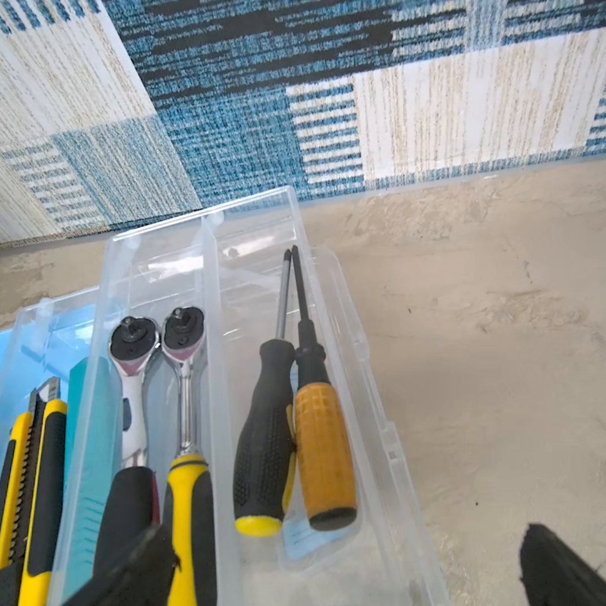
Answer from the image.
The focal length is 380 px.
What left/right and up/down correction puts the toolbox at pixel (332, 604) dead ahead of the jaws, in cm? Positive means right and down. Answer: [-0.7, 15.5]
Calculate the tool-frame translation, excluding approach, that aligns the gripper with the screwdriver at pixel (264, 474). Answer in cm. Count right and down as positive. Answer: [-3.0, 2.3]
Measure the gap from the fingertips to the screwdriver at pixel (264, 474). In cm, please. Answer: 6.1
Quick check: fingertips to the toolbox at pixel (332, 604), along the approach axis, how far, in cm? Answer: 7.7
